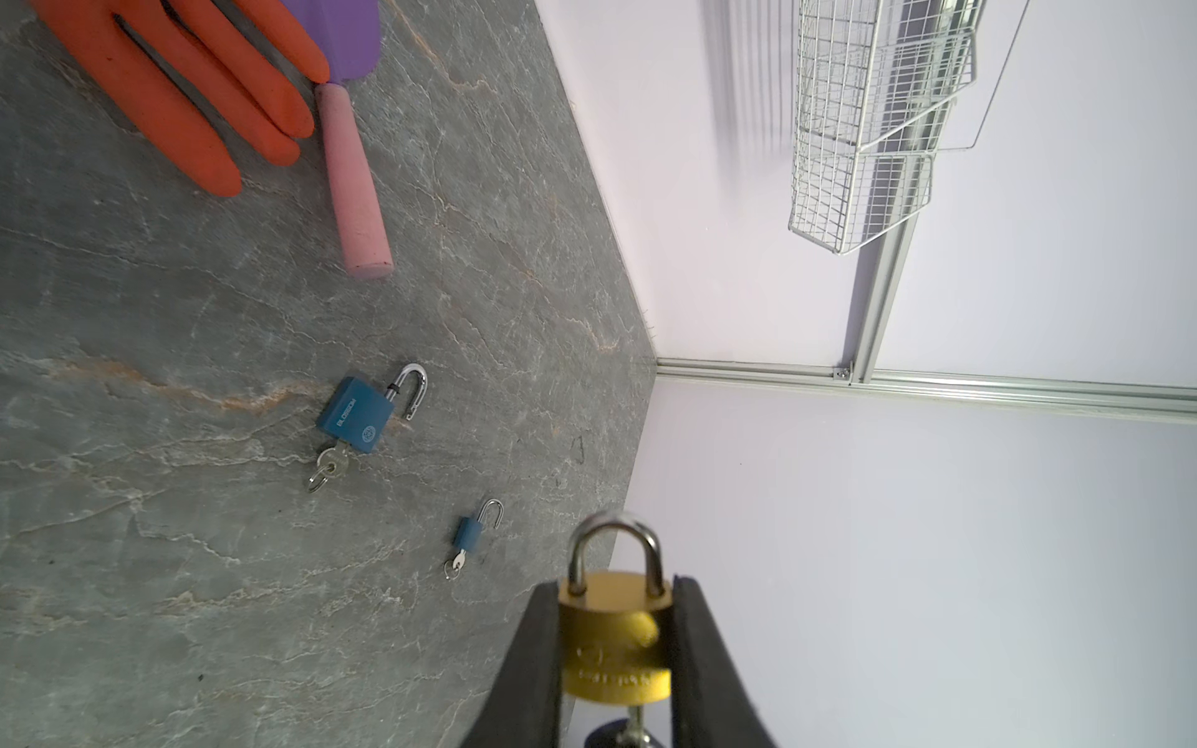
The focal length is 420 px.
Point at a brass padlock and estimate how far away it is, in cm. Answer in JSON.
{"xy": [617, 606], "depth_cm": 8.1}
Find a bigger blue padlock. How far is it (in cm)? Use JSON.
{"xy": [359, 409], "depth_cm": 26.9}
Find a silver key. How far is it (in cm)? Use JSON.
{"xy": [334, 458], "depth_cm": 26.3}
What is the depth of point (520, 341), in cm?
44.7
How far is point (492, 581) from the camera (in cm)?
42.6
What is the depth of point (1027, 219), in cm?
49.5
